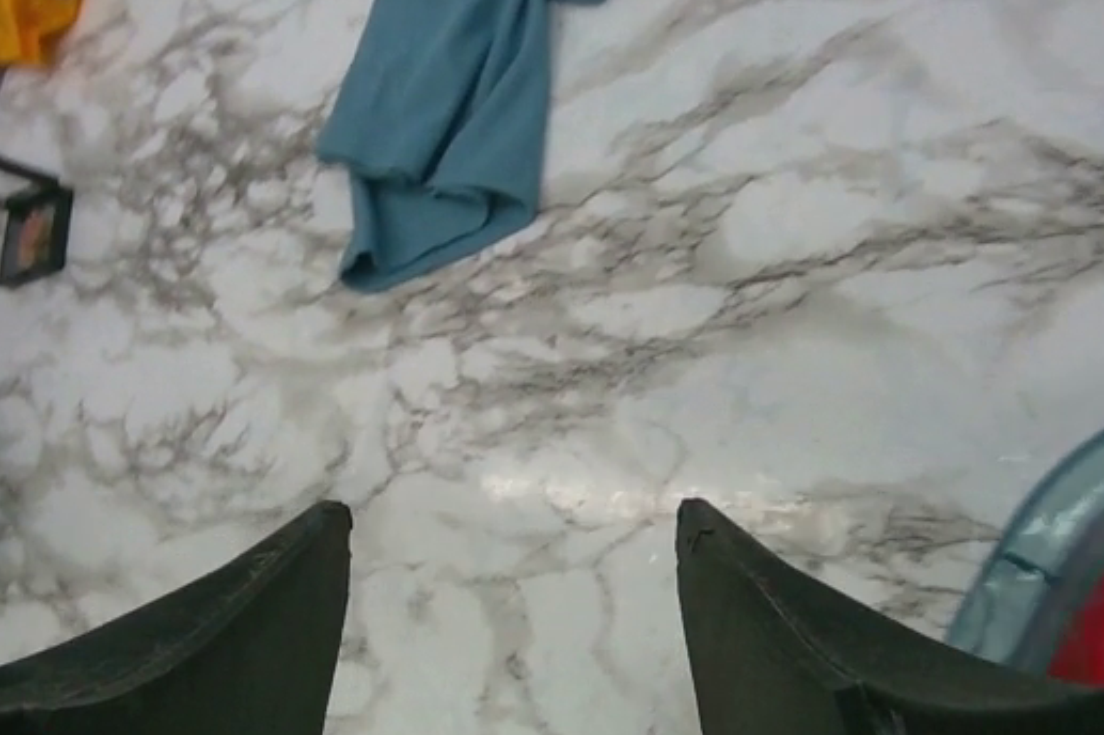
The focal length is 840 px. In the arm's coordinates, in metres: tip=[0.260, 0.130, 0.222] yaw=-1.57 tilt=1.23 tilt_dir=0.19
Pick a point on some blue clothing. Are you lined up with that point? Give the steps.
Blue clothing: at (436, 127)
Where the gripper would land if it went straight down: (782, 602)
Offset right in the image ≈ -0.151 m
Offset up in the image ≈ 0.251 m
Image right, in the arm's axes = (cos(yaw), sin(yaw)) = (cos(-1.57), sin(-1.57)) = (0.001, -1.000)
Image up, in the arm's axes = (-sin(yaw), cos(yaw)) = (1.000, 0.001)
Move = offset right × image right + offset up × image up = -0.151 × (0.001, -1.000) + 0.251 × (1.000, 0.001) = (0.251, 0.151) m
Goal = tip + move = (0.260, 0.130) + (0.251, 0.151) = (0.511, 0.281) m
Distance to move = √(0.251² + 0.151²) = 0.293 m
Lined up (within 0.02 m)? 0.293 ≥ 0.02, so no
